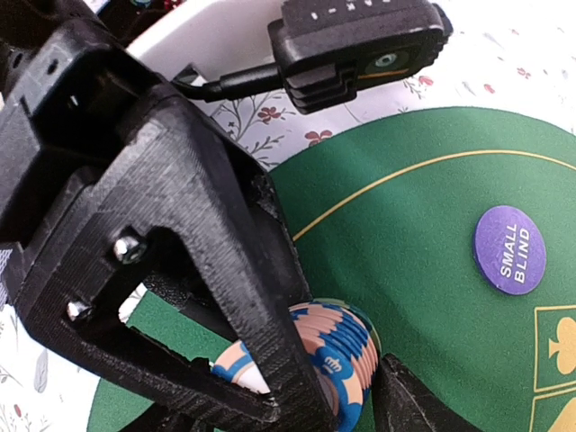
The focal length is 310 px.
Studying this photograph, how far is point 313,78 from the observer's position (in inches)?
3.02

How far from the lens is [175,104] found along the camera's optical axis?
2.04 inches

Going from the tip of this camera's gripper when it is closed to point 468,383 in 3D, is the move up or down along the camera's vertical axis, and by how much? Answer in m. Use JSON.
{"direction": "down", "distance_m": 0.022}

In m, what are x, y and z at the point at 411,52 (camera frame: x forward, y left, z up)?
(0.079, -0.037, 0.049)

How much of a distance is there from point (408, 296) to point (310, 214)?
0.058 meters

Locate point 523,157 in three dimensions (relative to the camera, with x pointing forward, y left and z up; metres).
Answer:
(0.151, -0.145, 0.036)

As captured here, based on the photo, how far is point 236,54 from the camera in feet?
0.278

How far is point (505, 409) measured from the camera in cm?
9.6

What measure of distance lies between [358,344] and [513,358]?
96mm

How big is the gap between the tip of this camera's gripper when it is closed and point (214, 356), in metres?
0.041

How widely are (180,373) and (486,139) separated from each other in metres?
0.192

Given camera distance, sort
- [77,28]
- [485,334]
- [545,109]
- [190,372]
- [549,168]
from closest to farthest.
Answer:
1. [77,28]
2. [190,372]
3. [485,334]
4. [549,168]
5. [545,109]

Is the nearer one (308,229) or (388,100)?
(308,229)

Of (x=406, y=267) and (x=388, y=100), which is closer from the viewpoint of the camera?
(x=406, y=267)

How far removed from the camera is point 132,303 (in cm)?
12.9

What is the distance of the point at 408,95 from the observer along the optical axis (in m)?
0.175

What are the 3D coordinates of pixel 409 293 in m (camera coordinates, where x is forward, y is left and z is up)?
(0.124, -0.052, -0.035)

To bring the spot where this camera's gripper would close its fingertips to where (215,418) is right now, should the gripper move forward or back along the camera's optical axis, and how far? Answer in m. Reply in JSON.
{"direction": "back", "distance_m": 0.034}

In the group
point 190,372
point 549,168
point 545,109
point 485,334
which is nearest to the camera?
point 190,372

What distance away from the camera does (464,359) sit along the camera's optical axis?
0.109 meters

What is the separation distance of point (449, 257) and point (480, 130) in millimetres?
90

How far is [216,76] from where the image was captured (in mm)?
88

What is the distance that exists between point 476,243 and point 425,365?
0.203ft

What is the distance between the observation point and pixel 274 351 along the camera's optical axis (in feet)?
0.183

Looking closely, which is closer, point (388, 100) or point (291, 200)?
point (291, 200)

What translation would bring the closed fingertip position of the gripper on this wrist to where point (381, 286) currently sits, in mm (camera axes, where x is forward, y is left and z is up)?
(33, -38, 21)

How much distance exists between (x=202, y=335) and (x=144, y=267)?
73mm
